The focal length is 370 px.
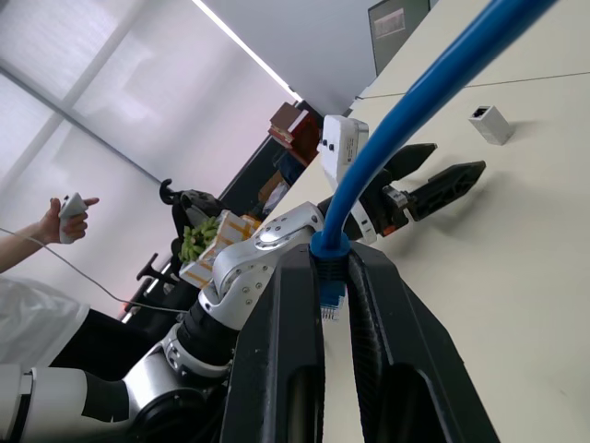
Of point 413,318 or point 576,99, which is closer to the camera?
point 413,318

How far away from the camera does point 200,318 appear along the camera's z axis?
32.8cm

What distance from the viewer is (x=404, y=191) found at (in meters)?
0.313

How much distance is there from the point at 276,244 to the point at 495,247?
16.8 centimetres

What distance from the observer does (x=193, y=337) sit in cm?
32.9

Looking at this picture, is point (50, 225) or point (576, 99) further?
point (50, 225)

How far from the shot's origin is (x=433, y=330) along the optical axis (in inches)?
2.56

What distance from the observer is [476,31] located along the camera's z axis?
0.053 m

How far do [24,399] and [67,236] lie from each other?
0.731m

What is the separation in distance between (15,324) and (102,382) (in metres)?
0.768

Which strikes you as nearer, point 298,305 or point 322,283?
point 298,305

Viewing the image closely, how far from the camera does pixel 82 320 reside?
3.005 feet

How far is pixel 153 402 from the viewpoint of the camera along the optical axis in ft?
1.009

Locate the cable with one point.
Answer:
(415,102)

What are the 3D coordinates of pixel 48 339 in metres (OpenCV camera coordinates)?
(-0.611, 0.295, 0.905)

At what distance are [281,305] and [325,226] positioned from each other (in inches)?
1.09

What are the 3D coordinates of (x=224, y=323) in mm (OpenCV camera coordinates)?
(-59, 90, 320)

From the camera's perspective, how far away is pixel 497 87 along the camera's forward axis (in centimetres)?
36.9
